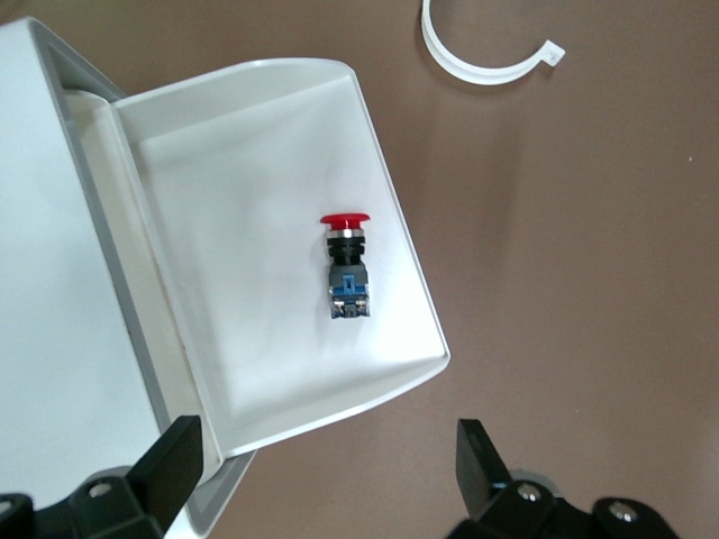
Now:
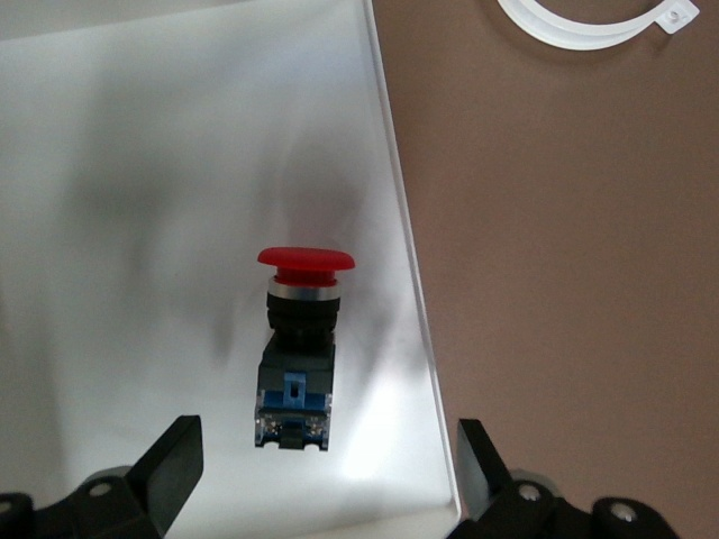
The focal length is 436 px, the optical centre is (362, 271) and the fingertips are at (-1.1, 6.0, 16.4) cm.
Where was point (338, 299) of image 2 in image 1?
[364, 237]
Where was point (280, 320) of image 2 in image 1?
[336, 249]
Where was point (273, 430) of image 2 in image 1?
[339, 309]
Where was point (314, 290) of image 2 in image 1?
[351, 231]
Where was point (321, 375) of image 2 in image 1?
[361, 274]
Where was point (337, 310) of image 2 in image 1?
[364, 243]
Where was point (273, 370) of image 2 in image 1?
[336, 274]
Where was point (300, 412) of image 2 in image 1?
[353, 296]
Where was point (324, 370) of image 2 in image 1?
[362, 272]
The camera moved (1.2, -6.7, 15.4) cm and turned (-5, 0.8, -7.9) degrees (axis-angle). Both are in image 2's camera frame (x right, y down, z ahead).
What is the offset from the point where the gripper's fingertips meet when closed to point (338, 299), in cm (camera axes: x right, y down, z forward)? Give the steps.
In image 1: (364, 237)
Lens distortion: small
With the camera's turn undone = (364, 237) rotated by (5, -0.8, 7.9) degrees = (365, 199)
Shift in y = 199 - 299 = -100 px
Pixels from centre = 199 - 271 = -72 px
Depth = (focal length · move down - pixels from centre · move ahead) / shift = (436 · (-6.7) - (-72) · 15.4) / (-100) = (-2921.2 - (-1108.8)) / (-100) = -1812.4 / (-100) = 18.1 cm
Right of the camera = (x - centre x) · depth / focal length = (338 - 362) · 18.1 / 436 = -1.0 cm
Down from the camera = (y - centre y) · depth / focal length = (299 - 271) · 18.1 / 436 = 1.2 cm
From the fingertips = (right, down, depth) - fingertips = (-1.0, 1.2, 18.1) - (-1.1, 6.0, 16.4) = (0.1, -4.8, 1.7) cm
Would closing now pinch that exact spot? no
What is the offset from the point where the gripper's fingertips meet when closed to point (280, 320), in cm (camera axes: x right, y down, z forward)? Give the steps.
In image 1: (336, 249)
Lens distortion: small
With the camera's turn undone = (336, 249) rotated by (5, -0.8, 7.9) degrees = (336, 207)
Shift in y = 207 - 320 = -113 px
Pixels from centre = 207 - 271 = -64 px
Depth = (focal length · move down - pixels from centre · move ahead) / shift = (436 · (-6.7) - (-64) · 15.4) / (-113) = (-2921.2 - (-985.6)) / (-113) = -1935.6 / (-113) = 17.1 cm
Right of the camera = (x - centre x) · depth / focal length = (280 - 362) · 17.1 / 436 = -3.2 cm
Down from the camera = (y - centre y) · depth / focal length = (320 - 271) · 17.1 / 436 = 1.9 cm
From the fingertips = (right, down, depth) - fingertips = (-3.2, 1.9, 17.1) - (-1.1, 6.0, 16.4) = (-2.1, -4.1, 0.7) cm
Would closing now pinch that exact spot? no
